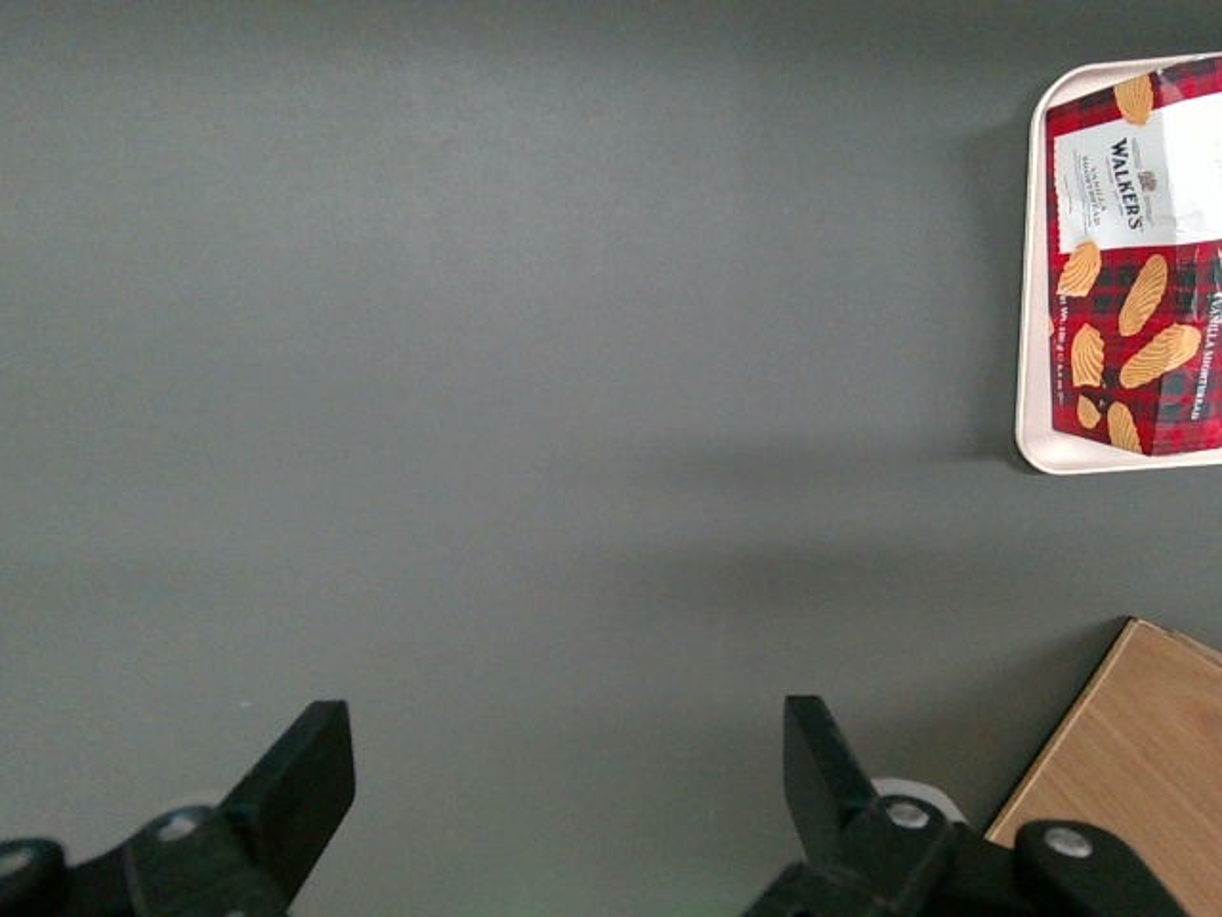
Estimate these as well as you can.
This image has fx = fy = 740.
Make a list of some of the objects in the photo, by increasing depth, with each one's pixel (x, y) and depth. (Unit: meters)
- red plaid cookie box: [1135, 167], 0.408 m
- brown wooden box: [1137, 757], 0.501 m
- white tray: [1051, 451], 0.523 m

